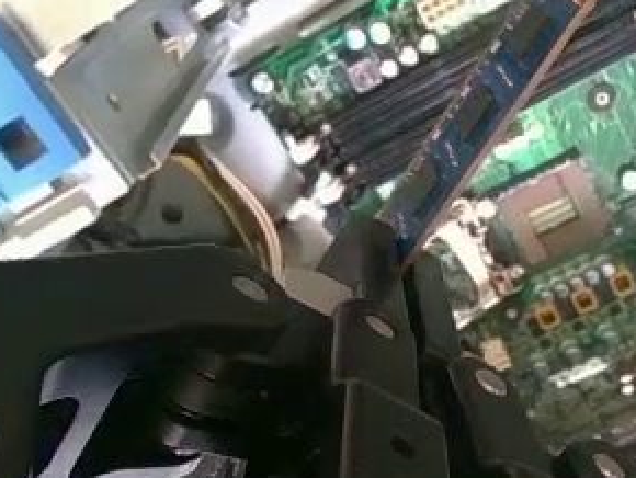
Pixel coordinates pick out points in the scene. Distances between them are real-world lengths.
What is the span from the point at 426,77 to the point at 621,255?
0.123 metres

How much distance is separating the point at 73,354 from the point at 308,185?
11.52 inches

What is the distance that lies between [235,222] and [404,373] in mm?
283

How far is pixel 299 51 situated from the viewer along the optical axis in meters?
0.353

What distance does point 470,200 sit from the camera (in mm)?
374

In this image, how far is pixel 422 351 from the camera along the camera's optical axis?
12.4 cm

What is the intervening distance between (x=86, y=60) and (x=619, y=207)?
239 mm

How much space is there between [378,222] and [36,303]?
79 mm

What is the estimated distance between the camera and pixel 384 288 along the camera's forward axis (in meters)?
0.135

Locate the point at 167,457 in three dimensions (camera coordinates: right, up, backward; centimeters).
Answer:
(-1.8, -2.7, -10.6)

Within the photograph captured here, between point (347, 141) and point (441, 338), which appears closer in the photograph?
point (441, 338)

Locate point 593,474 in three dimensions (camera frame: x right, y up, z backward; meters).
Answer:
(0.035, -0.030, -0.107)

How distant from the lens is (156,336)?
94mm

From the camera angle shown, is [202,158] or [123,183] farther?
[202,158]

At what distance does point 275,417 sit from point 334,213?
0.279 metres

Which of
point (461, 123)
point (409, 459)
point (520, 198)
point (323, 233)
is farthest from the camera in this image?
point (323, 233)

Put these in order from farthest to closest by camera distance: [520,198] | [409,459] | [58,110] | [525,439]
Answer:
[520,198] > [58,110] > [525,439] > [409,459]

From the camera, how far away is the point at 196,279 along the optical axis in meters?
0.106

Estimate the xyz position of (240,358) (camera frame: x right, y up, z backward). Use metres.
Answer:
(-0.009, -0.014, -0.103)

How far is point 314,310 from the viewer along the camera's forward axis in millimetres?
121

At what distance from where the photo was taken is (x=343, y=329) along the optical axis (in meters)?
0.111

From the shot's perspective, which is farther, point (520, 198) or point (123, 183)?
point (520, 198)

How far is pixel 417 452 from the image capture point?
0.089 metres
